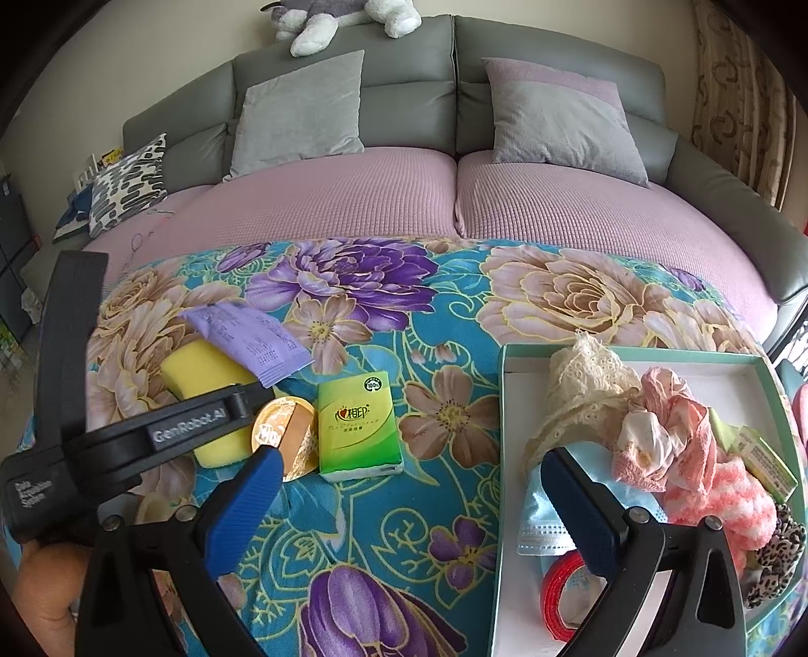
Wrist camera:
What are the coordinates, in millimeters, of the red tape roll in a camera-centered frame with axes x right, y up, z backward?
(74, -103, -111)
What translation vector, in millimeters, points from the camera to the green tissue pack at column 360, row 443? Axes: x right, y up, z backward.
(-28, -48, -168)
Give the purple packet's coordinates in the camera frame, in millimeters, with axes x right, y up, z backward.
(-105, 14, -187)
